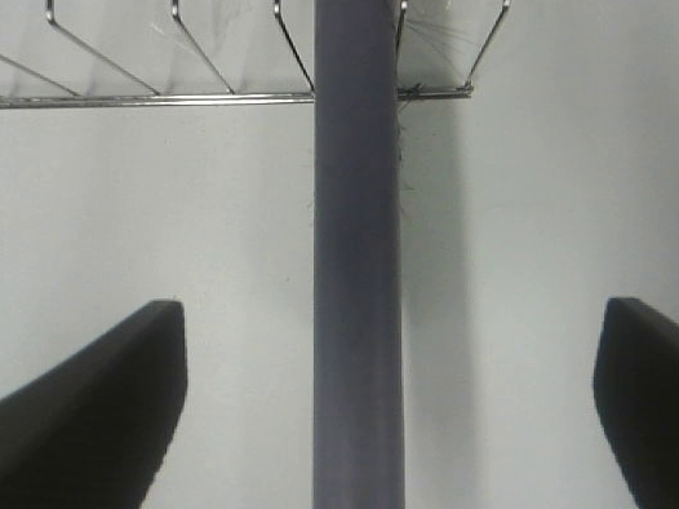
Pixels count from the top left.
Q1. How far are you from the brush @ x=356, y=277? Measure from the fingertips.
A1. 8.7 centimeters

